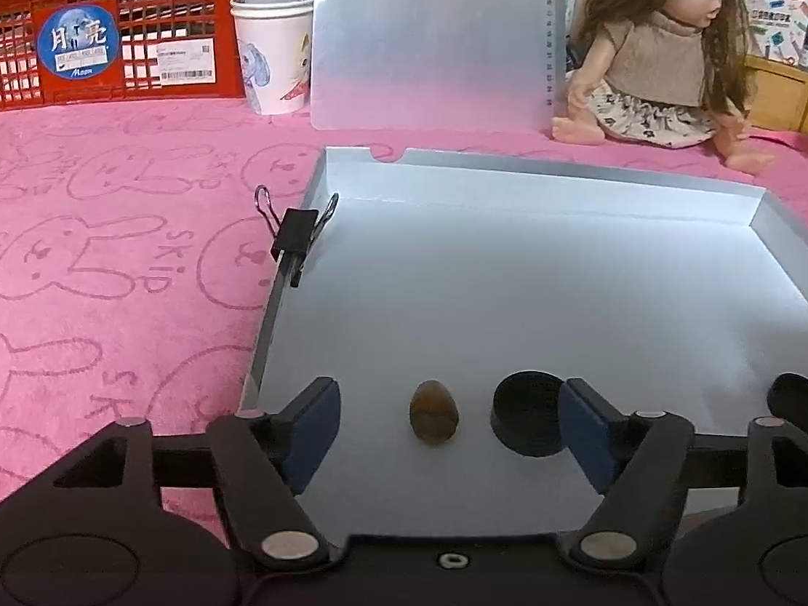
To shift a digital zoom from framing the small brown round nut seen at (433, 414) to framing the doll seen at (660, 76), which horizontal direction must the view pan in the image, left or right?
Right.
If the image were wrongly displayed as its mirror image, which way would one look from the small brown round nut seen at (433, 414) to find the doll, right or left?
Left.
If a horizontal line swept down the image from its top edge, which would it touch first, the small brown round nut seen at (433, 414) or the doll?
The doll.
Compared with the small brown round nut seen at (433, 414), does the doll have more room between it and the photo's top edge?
No.
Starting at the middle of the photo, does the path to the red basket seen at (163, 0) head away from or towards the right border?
Away from.
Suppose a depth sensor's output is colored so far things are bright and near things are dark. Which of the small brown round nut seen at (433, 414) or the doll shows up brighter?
The doll.
